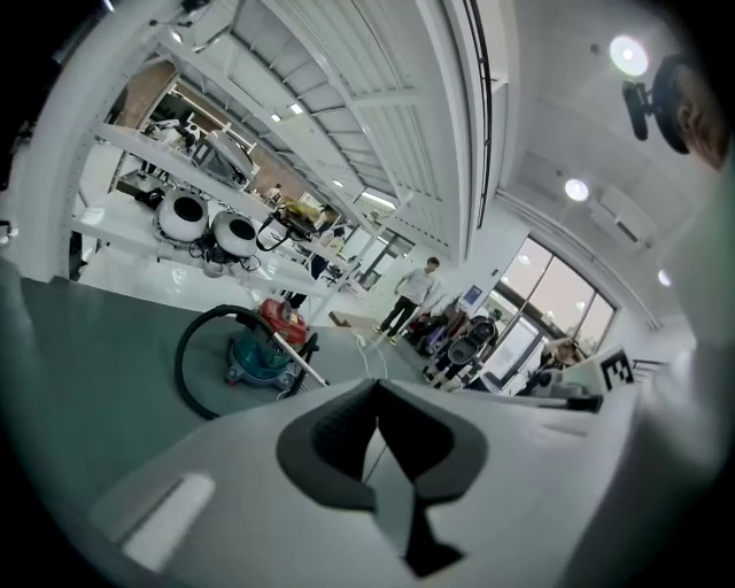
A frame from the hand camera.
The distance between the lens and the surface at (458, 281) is 176 inches.
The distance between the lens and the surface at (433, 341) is 155 inches.
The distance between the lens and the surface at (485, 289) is 165 inches.
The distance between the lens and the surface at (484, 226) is 171 inches.
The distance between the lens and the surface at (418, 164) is 96 inches.
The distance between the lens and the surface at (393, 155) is 104 inches.
